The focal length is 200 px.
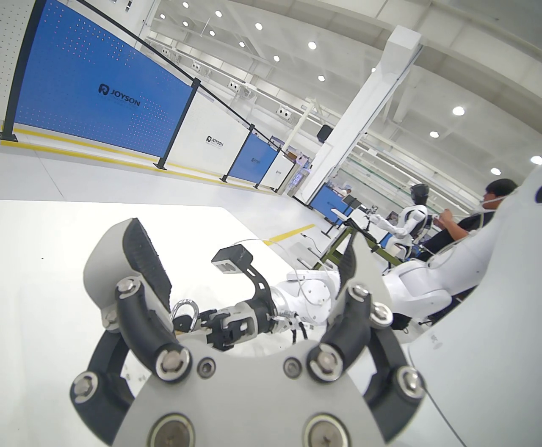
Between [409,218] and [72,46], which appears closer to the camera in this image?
[72,46]

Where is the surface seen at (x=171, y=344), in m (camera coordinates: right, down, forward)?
(-0.032, 0.044, 0.074)

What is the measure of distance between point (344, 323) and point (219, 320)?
24.8 cm

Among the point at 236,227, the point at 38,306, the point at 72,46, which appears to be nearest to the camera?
the point at 38,306

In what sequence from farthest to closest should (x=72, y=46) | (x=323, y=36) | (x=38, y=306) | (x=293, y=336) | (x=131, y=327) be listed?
(x=323, y=36)
(x=72, y=46)
(x=293, y=336)
(x=38, y=306)
(x=131, y=327)

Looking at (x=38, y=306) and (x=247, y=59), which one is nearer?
(x=38, y=306)

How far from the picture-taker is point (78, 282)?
12.66 inches

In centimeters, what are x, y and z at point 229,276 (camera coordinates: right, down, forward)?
(-7.6, 14.1, 56.7)

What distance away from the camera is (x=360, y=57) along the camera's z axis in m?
5.376

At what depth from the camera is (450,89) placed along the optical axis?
4.785 meters

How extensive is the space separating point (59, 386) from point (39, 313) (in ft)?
0.347

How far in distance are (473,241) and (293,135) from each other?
7.496 metres

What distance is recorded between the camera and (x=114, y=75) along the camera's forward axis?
1.761 m

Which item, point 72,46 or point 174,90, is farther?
point 174,90

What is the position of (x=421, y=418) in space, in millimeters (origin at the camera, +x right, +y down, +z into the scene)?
(240, 280, 261)

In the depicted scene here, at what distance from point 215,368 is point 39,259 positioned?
1.381ft

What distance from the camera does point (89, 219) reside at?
0.448 m

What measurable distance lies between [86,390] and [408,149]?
8.695 m

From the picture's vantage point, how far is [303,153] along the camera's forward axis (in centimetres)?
715.7

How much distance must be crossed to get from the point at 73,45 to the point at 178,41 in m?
7.763

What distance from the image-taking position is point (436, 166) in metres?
6.268

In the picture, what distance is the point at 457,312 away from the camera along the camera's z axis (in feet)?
1.050

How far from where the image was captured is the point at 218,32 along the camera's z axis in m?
6.661
